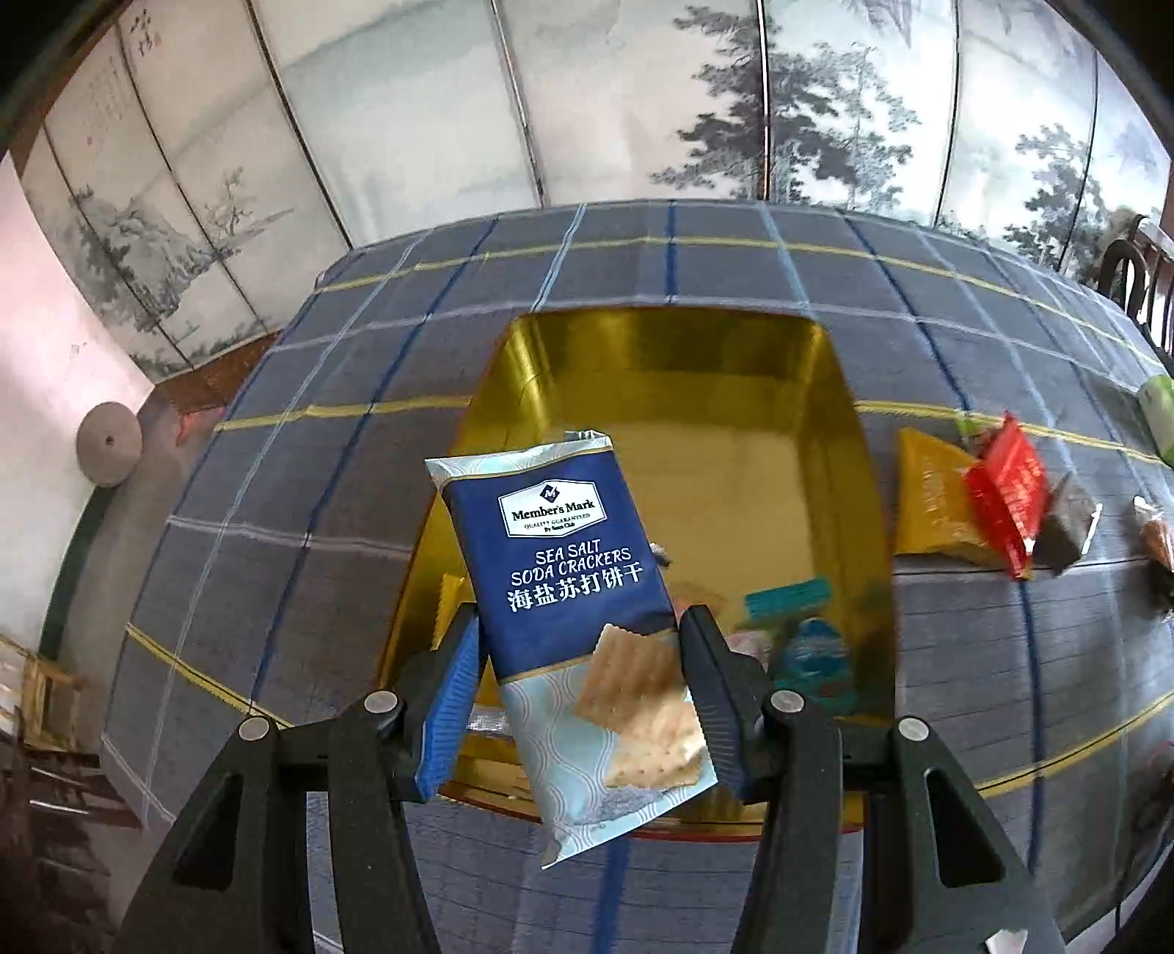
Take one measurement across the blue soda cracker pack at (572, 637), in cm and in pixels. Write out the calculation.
Actual size ≈ 4.7 cm
Edge pixels: (493, 661), (672, 609)
Size in pixels = sqrt((672 - 493)^2 + (661 - 609)^2) = 186 px
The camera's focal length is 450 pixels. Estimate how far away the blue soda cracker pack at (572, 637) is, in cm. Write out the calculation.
Distance from the camera = focal length * actual size / size in pixels = 450 * 4.7 / 186 = 11.4 cm
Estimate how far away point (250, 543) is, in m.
0.248
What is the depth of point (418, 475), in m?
0.253
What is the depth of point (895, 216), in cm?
72.3
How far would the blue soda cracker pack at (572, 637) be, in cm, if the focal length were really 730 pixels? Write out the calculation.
Distance from the camera = focal length * actual size / size in pixels = 730 * 4.7 / 186 = 18.4 cm
